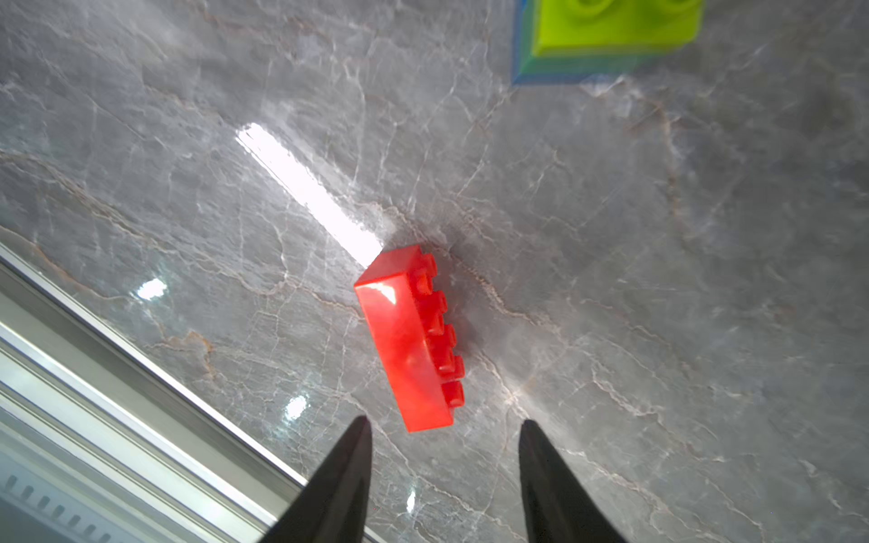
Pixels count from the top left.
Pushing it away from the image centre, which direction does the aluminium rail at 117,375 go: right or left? left
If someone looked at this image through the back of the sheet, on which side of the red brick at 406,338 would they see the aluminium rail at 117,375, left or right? right
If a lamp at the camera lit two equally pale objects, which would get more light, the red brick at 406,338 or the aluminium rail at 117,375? the red brick
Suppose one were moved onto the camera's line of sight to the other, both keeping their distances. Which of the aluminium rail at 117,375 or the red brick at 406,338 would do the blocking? the red brick
